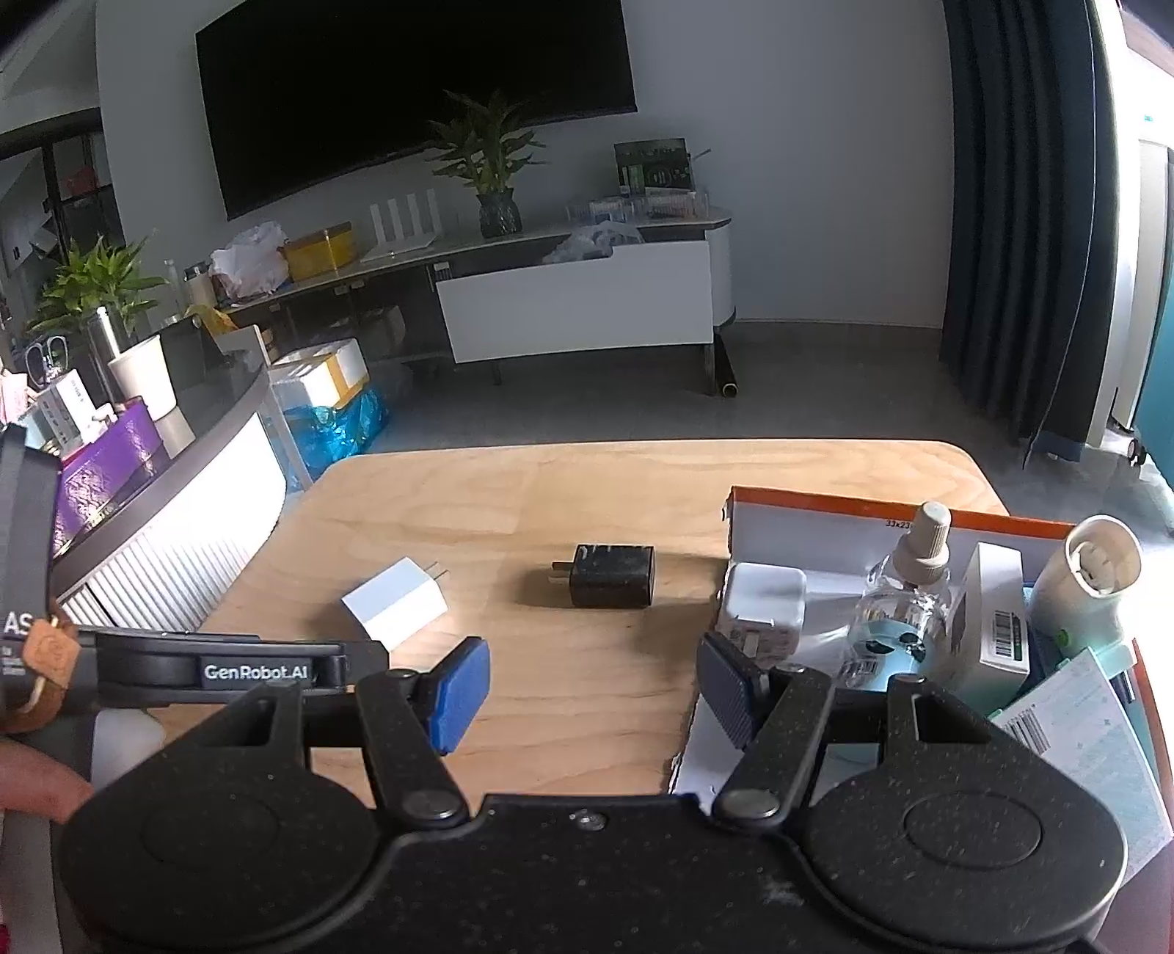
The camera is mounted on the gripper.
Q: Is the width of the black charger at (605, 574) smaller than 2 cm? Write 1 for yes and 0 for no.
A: 0
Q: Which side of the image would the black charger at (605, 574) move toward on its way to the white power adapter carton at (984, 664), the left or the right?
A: Right
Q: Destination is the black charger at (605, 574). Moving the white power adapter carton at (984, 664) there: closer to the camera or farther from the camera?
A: Farther
